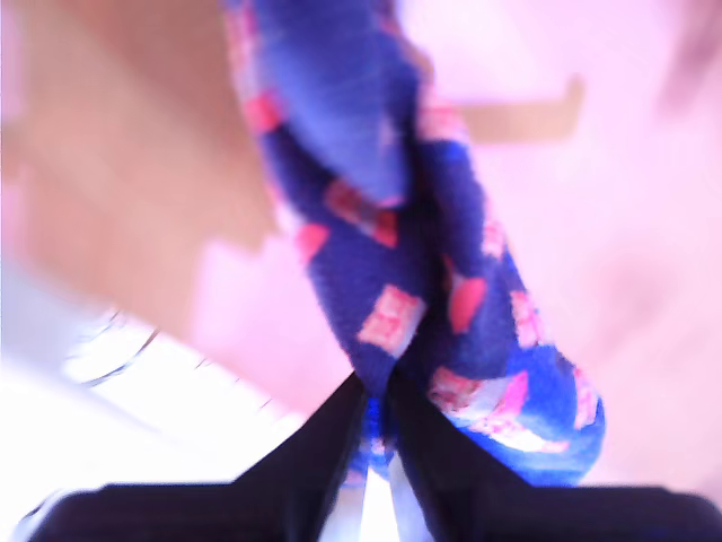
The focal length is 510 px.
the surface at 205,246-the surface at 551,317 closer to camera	The surface at 205,246
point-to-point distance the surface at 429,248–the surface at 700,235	14.9 cm
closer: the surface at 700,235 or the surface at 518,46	The surface at 518,46
